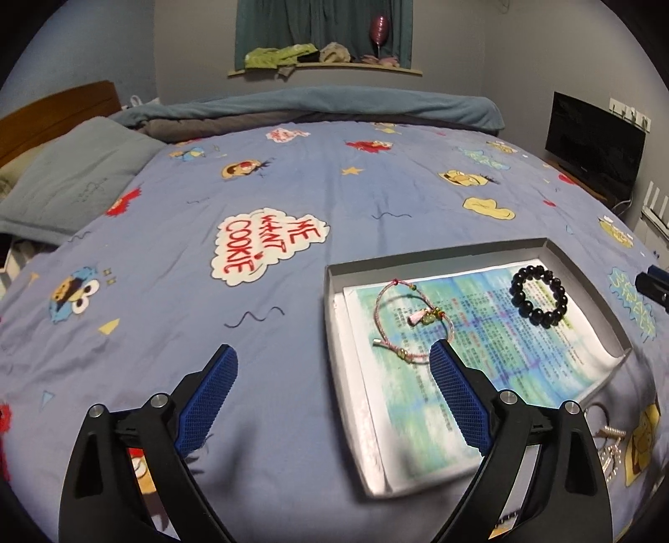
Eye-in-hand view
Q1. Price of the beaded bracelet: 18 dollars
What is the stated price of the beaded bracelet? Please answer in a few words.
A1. 18 dollars

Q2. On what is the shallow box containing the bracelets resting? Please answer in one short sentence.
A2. The shallow box is resting on the bed.

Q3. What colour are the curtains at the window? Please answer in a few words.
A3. Dark green or teal

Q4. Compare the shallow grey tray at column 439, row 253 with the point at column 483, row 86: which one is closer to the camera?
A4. shallow grey tray at column 439, row 253

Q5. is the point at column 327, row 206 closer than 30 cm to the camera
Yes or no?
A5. no

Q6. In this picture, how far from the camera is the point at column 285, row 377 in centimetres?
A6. 18.4

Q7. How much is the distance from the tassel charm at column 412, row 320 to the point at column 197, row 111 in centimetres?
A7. 110.6

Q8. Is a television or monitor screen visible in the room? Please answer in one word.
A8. Yes

